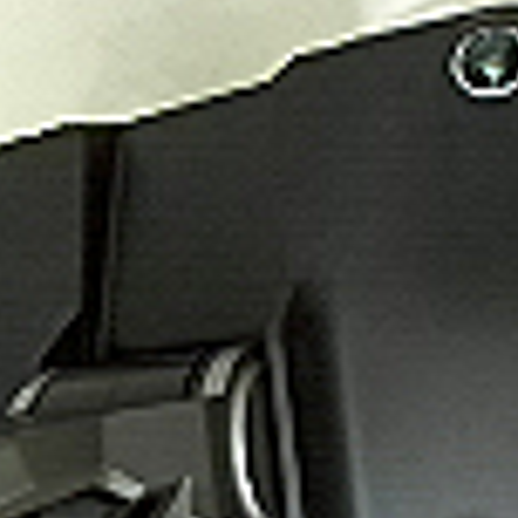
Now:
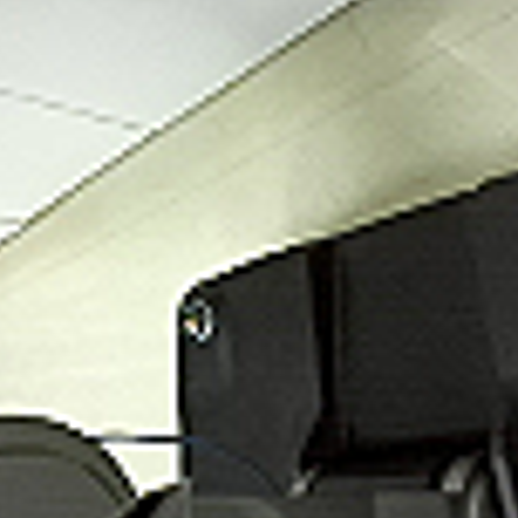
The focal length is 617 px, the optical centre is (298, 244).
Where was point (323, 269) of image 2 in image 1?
[103, 153]
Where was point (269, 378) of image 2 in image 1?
[20, 276]
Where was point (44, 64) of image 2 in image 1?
out of view
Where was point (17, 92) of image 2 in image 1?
out of view
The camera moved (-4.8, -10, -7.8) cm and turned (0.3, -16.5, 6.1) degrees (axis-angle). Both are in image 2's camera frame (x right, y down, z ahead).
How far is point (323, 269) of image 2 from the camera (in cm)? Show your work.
Same point in image 1: (103, 153)
Lens distortion: small
Corrected for the turn = (103, 153) rotated by (-0.3, 16.5, -6.1) degrees = (279, 172)
Parallax in y = 172 - 269 = -97 px
Pixels from centre = 172 - 244 = -72 px
Depth = (focal length × move down - pixels from centre × move ahead) / parallax = (617 × (-10) - (-72) × (-7.8)) / (-97) = (-6170 - 561.6) / (-97) = -6731.6 / (-97) = 69.4 cm
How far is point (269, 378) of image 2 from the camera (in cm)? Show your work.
Same point in image 1: (20, 276)
Lens distortion: small
Corrected for the turn = (20, 276) rotated by (-0.3, 16.5, -6.1) degrees = (218, 295)
Parallax in y = 295 - 378 = -83 px
Pixels from centre = 295 - 244 = 51 px
Depth = (focal length × move down - pixels from centre × move ahead) / parallax = (617 × (-10) - 51 × (-7.8)) / (-83) = (-6170 - (-397.8)) / (-83) = -5772.2 / (-83) = 69.5 cm
